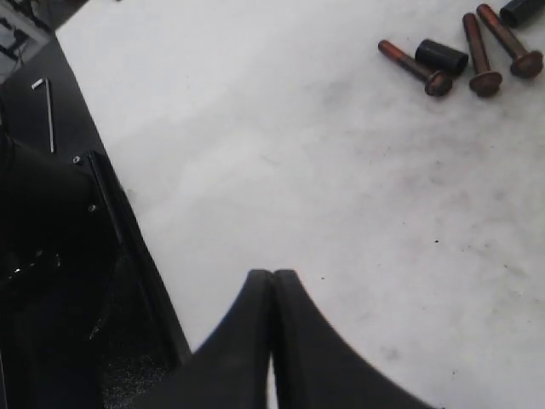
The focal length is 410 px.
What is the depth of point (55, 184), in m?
0.378
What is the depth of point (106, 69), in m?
0.510
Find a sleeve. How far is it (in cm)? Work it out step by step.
Pixel: (441, 55)
Edges: (416, 48), (465, 67)
Apparent size = √((465 − 416)² + (67 − 48)²) = 53 px
True size ≈ 3.8 cm
Depth = focal length × true size / apparent size = 410 × 3.8 / 53 = 29.4 cm
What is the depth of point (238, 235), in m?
0.336
